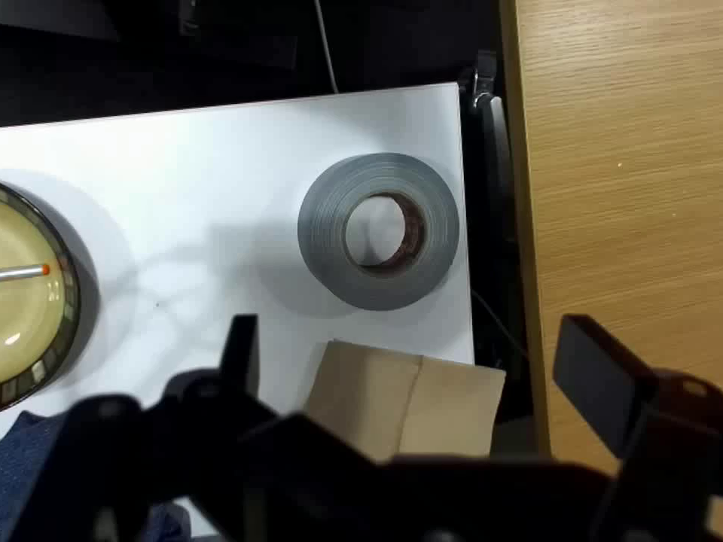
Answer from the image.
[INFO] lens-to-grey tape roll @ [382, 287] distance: 20.7 inches
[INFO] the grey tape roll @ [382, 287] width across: 6.3 inches
